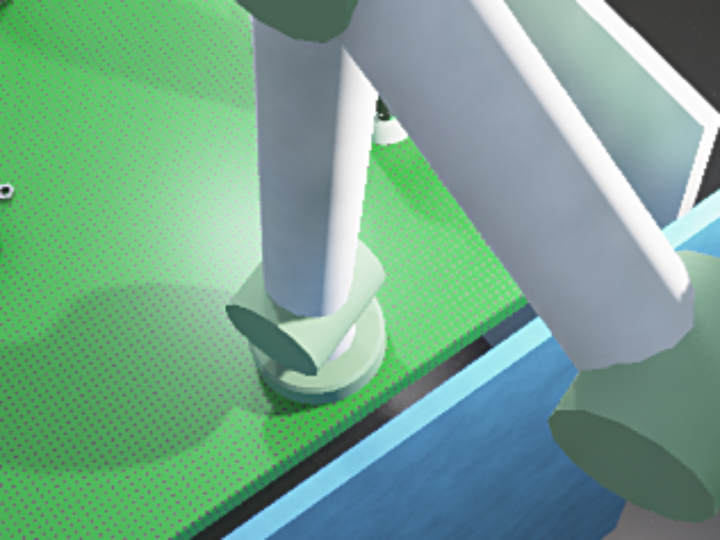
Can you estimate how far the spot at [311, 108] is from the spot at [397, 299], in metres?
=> 0.499m.
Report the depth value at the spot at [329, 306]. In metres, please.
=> 1.034m.
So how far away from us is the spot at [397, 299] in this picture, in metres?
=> 1.206m.
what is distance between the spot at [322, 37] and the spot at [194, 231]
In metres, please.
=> 0.671m.
